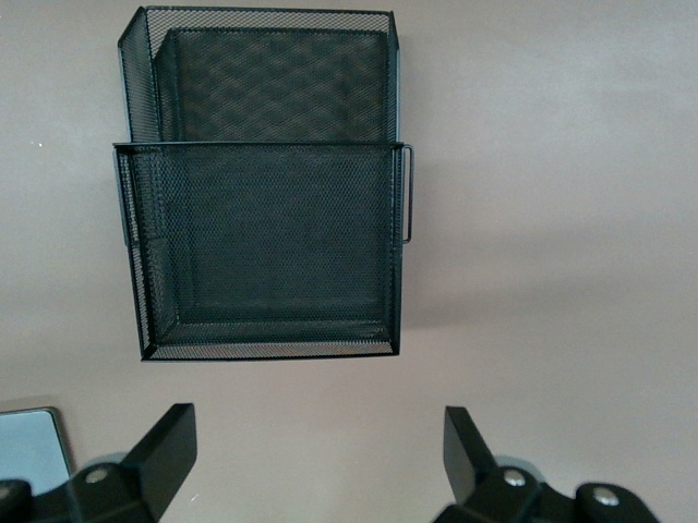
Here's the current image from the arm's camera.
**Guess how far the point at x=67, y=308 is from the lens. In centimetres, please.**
53.3 centimetres

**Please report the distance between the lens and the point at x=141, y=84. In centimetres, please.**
39.6 centimetres

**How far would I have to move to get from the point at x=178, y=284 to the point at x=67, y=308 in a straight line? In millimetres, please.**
172 millimetres

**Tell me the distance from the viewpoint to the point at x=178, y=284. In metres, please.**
0.486 metres

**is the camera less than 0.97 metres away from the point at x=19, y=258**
Yes

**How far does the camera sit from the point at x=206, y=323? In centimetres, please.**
48.2 centimetres

